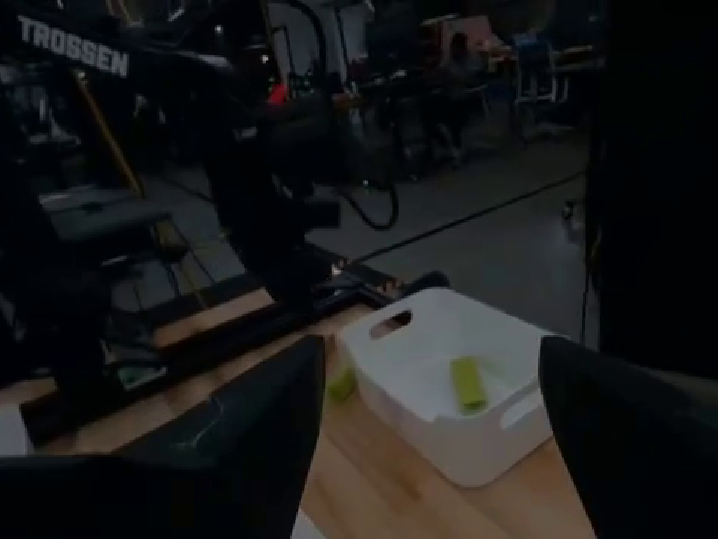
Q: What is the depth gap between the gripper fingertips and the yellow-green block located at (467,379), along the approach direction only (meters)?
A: 0.326
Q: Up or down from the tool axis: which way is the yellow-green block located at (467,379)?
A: down
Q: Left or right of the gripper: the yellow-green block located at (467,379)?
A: right
